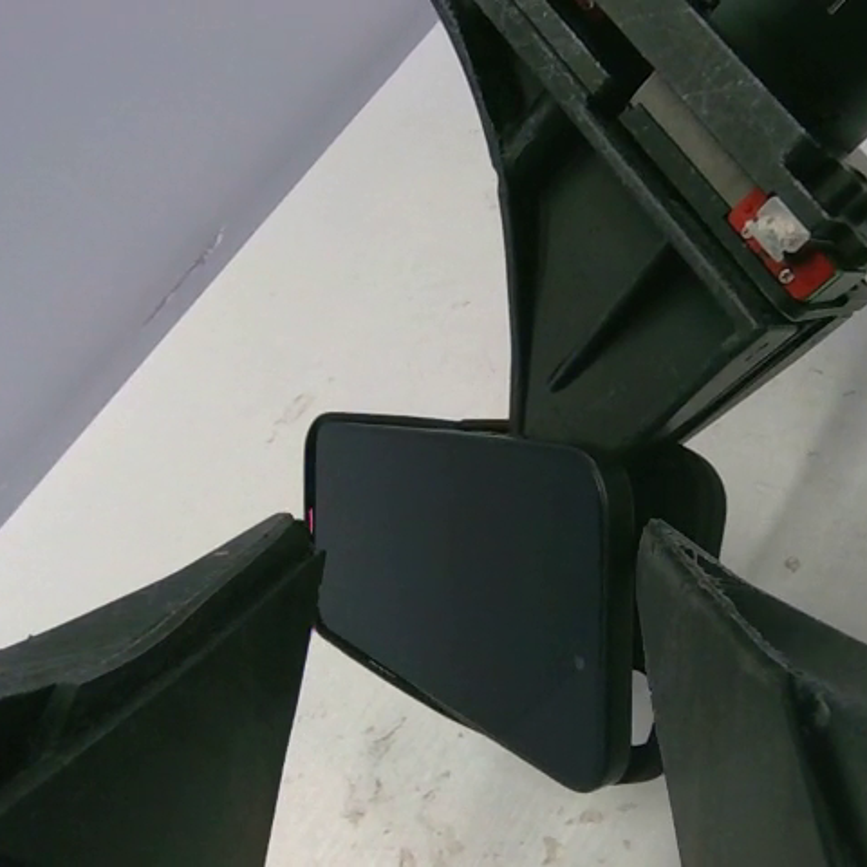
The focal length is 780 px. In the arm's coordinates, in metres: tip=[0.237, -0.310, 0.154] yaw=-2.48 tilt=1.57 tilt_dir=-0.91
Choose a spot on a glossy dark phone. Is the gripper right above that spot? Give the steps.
Glossy dark phone: at (470, 522)
Spot straight below the gripper: (527, 590)
Gap right in the picture ≈ -0.014 m
Gap up in the picture ≈ 0.021 m
Picture right, in the arm's axes = (cos(yaw), sin(yaw)) = (cos(-2.48), sin(-2.48)) = (-0.789, -0.614)
Picture up, in the arm's axes = (-sin(yaw), cos(yaw)) = (0.614, -0.789)
Move = gap right · picture right + gap up · picture up = -0.014 · (-0.789, -0.614) + 0.021 · (0.614, -0.789) = (0.024, -0.008) m
New position = tip + move = (0.237, -0.310) + (0.024, -0.008) = (0.261, -0.318) m
Length of the move = √(0.024² + (-0.008)²) = 0.025 m
Lined up (within 0.02 m)? 0.025 ≥ 0.02, so no
